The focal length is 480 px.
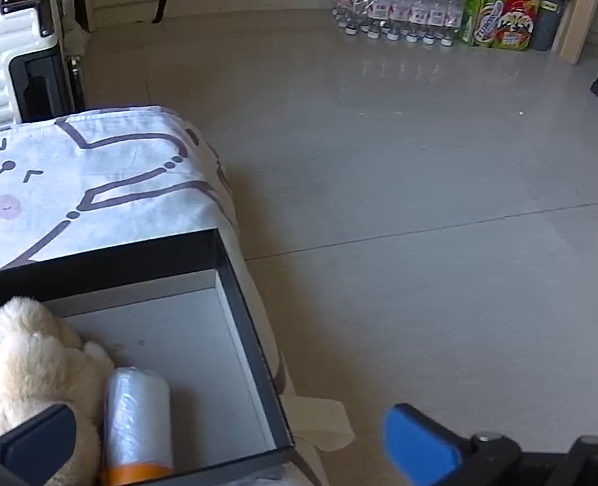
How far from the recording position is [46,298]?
325 mm

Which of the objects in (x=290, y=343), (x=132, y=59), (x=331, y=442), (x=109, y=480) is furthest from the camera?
(x=132, y=59)

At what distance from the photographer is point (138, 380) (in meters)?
0.277

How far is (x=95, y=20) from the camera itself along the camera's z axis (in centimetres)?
123.9

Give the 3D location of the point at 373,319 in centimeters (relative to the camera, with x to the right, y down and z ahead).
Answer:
(9.5, 9.4, 59.5)

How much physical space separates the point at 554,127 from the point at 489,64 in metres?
0.327

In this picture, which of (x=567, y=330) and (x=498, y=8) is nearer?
(x=567, y=330)

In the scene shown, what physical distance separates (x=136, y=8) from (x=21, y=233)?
3.674 feet

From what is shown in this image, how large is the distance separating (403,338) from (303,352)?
0.423ft

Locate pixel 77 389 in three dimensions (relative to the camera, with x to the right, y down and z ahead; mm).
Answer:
(-132, 87, 257)

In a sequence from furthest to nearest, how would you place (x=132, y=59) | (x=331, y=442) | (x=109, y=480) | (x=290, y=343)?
(x=132, y=59)
(x=290, y=343)
(x=331, y=442)
(x=109, y=480)

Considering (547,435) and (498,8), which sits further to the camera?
(498,8)

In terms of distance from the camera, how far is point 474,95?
1.127 meters

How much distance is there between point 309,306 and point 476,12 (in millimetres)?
1181

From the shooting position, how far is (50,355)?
0.249m

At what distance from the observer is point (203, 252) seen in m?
0.357

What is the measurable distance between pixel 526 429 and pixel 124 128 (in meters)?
0.603

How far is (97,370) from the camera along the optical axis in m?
0.285

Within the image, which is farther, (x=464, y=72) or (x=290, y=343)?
(x=464, y=72)

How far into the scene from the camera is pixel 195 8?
1.316 metres

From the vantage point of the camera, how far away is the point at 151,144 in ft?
1.699

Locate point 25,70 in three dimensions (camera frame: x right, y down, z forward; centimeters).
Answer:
(-32.8, -22.5, 49.8)

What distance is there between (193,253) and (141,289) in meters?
0.049
